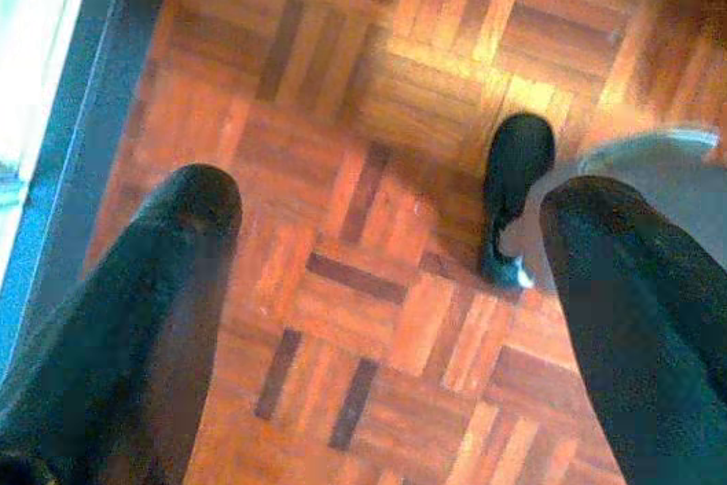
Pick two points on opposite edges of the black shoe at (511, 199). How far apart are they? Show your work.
Actual size ≈ 19.5 cm
Edge pixels: (492, 280), (532, 114)
Apparent size = √((532 − 492)² + (280 − 114)²) = 171 px
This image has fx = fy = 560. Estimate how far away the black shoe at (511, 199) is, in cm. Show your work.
Depth = focal length × actual size / apparent size = 560 × 19.5 / 171 = 63.9 cm
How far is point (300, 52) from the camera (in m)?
0.658
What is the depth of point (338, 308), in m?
0.676
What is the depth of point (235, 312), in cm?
69.8
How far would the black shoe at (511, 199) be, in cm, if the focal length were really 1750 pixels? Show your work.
Depth = focal length × actual size / apparent size = 1750 × 19.5 / 171 = 199.6 cm
